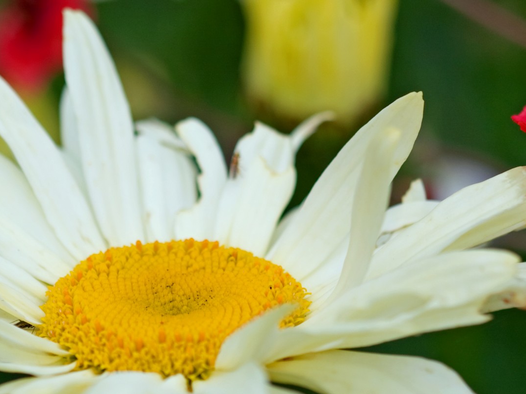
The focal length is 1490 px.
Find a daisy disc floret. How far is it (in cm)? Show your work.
Position in the image: (163, 305)
Edge pixels: (42, 323), (300, 286)
Size in the image = √((300 − 42)² + (323 − 286)²) = 261 px
True size ≈ 2.6 cm
Depth = focal length × true size ÷ size in the image = 1490 × 2.6 ÷ 261 = 14.8 cm
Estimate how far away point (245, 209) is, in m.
0.165
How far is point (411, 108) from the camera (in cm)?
14.1
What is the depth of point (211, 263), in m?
0.158
